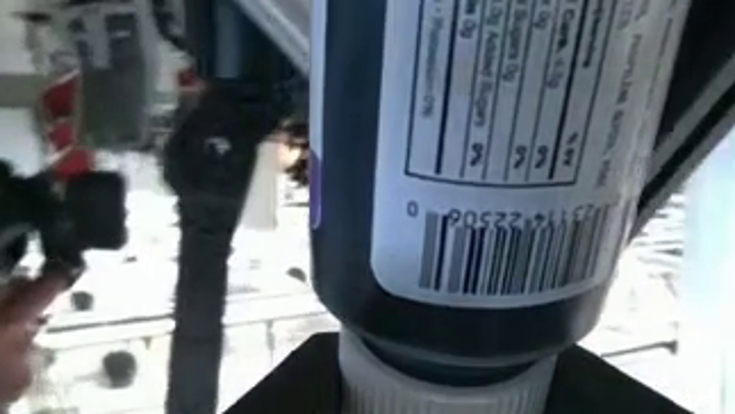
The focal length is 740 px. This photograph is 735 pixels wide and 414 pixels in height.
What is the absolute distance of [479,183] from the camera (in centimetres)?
7.2

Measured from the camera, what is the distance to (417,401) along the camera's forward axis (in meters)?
0.085

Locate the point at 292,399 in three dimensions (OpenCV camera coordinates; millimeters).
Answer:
(-8, 21, 81)

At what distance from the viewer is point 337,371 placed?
0.092m

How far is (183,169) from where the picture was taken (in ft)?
1.633

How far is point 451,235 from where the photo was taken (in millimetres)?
74

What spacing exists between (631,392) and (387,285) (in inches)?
1.18

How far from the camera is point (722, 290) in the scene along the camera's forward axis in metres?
3.464

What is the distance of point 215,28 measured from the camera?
0.491m

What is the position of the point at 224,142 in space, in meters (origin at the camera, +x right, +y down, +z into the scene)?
(-0.095, -0.042, 0.497)

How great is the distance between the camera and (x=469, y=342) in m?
0.078

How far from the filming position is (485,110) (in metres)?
0.069

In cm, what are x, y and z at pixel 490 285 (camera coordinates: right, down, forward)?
(1.3, 0.8, 7.6)
